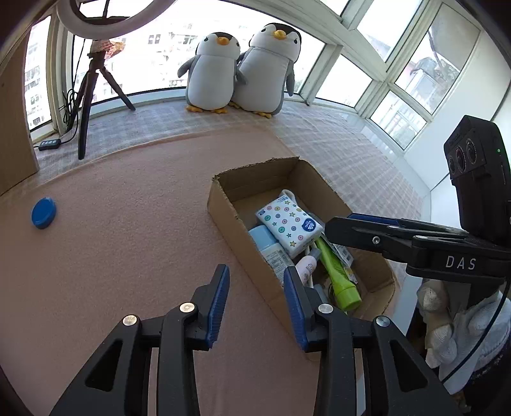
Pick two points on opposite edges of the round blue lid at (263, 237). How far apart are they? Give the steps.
Physical size: about 2.9 cm
Endpoints: (257, 226), (268, 246)
Size in pixels = sqrt((268 - 257)^2 + (246 - 226)^2) = 23 px
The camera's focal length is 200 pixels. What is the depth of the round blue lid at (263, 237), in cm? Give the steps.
Distance = focal length * physical size / size in pixels = 200 * 2.9 / 23 = 25.2 cm
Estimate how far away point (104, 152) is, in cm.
26.3
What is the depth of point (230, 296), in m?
0.216
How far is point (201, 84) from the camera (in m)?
0.367
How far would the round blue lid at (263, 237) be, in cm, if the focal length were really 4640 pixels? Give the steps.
Distance = focal length * physical size / size in pixels = 4640 * 2.9 / 23 = 585.0 cm
